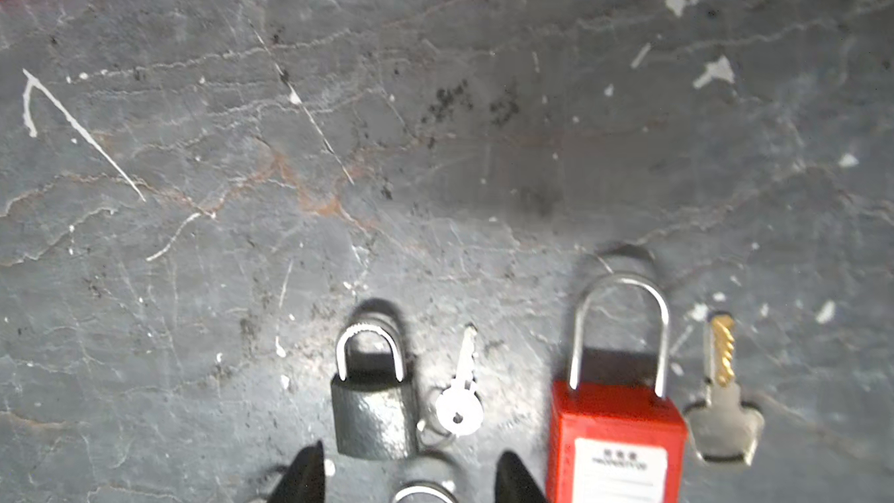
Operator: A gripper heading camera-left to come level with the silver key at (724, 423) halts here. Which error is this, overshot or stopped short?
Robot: overshot
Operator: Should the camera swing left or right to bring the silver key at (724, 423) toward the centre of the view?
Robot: right
